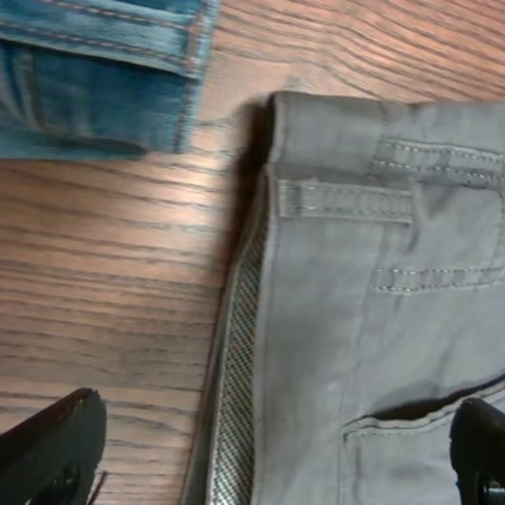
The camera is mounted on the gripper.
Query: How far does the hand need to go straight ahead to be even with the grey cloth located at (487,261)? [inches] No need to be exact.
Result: Approximately 3 in
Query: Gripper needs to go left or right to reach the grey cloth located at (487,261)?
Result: Right
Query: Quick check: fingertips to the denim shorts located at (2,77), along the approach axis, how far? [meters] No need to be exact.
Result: Approximately 0.03 m
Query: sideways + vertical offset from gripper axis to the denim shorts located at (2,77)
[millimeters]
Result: Left by 60 mm, up by 63 mm
